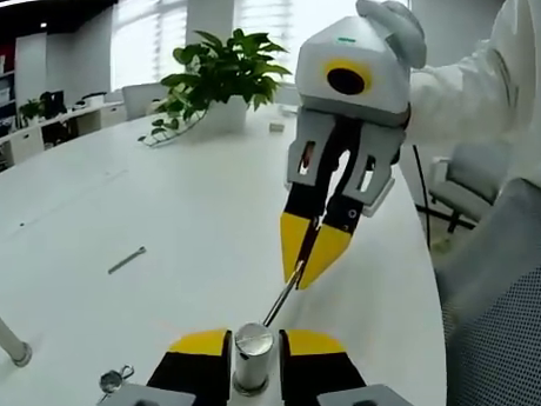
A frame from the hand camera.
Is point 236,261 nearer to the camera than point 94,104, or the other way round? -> point 236,261
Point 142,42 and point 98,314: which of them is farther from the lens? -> point 142,42
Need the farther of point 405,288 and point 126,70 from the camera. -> point 126,70
